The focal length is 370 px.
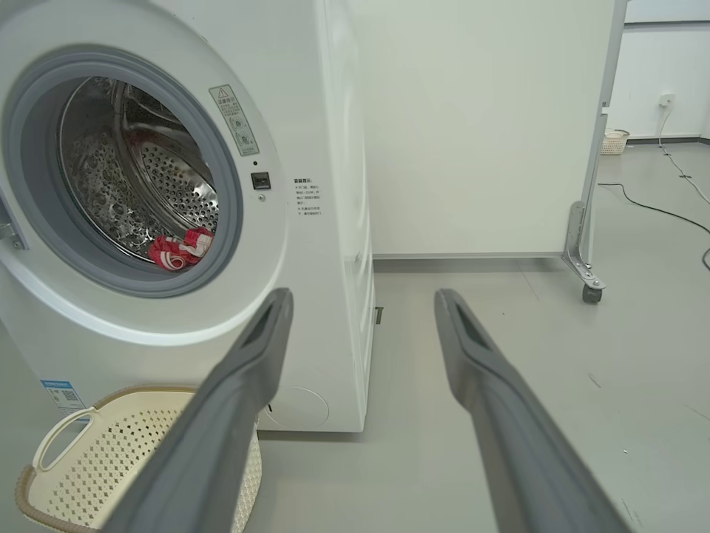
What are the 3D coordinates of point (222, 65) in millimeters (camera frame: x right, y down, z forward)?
(-143, -217, 402)

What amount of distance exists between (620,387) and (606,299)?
35.8 cm

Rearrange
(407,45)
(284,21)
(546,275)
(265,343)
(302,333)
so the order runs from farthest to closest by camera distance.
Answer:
(546,275) > (407,45) > (302,333) > (284,21) > (265,343)

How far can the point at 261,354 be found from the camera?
0.275 ft

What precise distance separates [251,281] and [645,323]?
0.923 m

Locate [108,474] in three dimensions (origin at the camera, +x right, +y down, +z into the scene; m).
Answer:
(-0.403, 0.338, 0.546)

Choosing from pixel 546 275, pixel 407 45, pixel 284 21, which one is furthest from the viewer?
pixel 546 275

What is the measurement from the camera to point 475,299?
1.028m

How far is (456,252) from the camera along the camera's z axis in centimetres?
111.1

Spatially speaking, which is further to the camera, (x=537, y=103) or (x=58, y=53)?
(x=537, y=103)

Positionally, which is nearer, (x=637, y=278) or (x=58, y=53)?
(x=58, y=53)

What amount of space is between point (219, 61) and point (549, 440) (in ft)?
1.499

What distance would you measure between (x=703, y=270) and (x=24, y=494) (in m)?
1.612

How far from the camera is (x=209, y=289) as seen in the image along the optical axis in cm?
52.7

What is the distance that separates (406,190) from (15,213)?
850 mm

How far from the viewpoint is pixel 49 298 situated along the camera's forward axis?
0.542 metres

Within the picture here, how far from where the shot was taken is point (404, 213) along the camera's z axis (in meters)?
1.083

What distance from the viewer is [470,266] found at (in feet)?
3.965

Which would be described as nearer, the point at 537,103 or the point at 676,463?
the point at 676,463

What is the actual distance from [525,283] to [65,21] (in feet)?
3.687

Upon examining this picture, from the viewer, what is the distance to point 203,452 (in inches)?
2.35

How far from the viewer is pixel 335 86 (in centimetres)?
45.3

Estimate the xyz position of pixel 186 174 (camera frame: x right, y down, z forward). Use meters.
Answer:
(-0.375, -0.204, 0.812)
